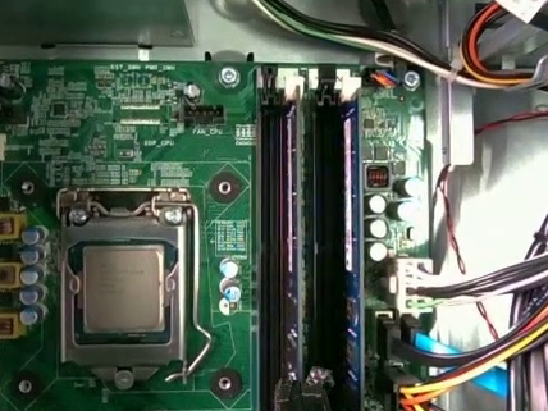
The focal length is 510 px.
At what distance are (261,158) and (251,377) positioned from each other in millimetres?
85

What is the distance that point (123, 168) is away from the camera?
7.69 inches

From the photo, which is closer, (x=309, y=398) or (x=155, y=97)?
(x=309, y=398)

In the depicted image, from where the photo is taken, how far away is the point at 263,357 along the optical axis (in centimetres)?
19.5

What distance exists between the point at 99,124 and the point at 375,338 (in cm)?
13.4

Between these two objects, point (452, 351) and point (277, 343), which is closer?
point (452, 351)

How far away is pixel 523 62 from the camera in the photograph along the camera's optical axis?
0.191 m

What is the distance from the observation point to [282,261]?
0.195 m

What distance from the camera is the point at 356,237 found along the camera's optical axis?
0.588ft

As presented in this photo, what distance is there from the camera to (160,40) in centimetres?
19.9

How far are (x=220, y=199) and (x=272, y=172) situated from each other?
0.073 ft

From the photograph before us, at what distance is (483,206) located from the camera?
8.65 inches

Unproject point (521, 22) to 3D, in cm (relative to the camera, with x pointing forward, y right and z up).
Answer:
(15.8, 7.8, 5.8)

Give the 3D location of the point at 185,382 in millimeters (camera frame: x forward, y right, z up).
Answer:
(190, -33, -66)

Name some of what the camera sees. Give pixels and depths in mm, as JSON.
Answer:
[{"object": "motherboard", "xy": [54, 146], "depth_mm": 194}, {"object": "CPU socket", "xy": [124, 292], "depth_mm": 188}]

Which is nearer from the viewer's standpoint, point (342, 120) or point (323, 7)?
point (342, 120)

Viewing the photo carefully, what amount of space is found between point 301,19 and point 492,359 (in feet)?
0.448

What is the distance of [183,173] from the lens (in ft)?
0.645
